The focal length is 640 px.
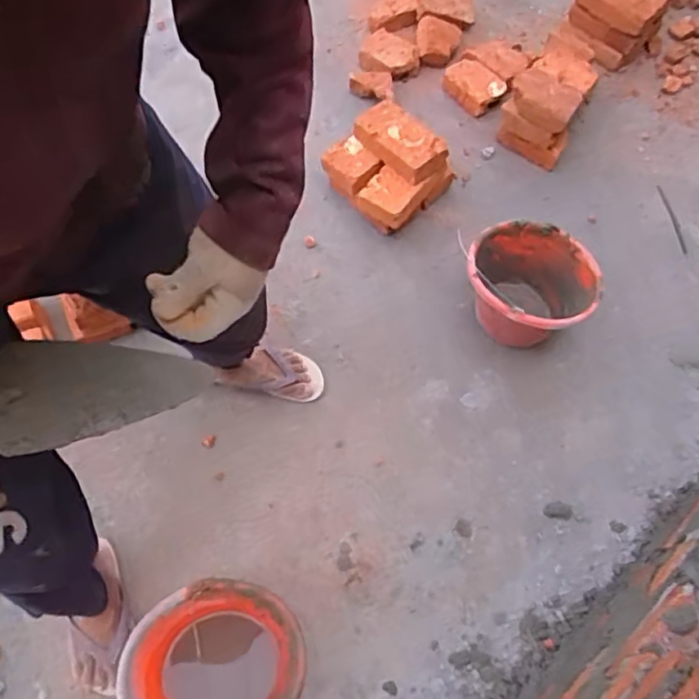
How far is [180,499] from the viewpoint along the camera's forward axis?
1155mm

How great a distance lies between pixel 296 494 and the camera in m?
1.166

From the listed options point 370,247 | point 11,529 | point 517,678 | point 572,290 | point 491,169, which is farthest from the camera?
point 491,169

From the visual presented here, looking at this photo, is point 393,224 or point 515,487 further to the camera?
point 393,224

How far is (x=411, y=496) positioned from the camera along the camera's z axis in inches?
45.98

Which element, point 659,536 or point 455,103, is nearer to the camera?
point 659,536

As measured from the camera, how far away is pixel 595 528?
114.0cm

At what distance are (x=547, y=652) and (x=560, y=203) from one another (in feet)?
3.308

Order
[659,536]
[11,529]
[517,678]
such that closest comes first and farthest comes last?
[11,529] → [517,678] → [659,536]

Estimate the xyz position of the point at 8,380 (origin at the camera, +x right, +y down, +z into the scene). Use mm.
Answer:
(-249, 24, 471)

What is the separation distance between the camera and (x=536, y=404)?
1254 millimetres

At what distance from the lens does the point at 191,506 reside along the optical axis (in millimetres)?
1151

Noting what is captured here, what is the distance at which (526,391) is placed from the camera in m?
1.266

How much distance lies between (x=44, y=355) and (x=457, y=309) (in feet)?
3.169

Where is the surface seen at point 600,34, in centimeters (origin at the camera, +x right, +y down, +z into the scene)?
(63.6, -79.1, 162.7)

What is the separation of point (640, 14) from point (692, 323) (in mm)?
797

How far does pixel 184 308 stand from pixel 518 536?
33.21 inches

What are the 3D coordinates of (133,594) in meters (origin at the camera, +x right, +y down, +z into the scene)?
(-0.360, 0.412, 1.064)

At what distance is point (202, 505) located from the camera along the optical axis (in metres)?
1.154

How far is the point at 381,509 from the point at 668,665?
556mm

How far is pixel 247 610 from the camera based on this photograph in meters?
0.996

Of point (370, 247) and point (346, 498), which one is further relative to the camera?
point (370, 247)

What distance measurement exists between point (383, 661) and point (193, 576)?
1.150ft
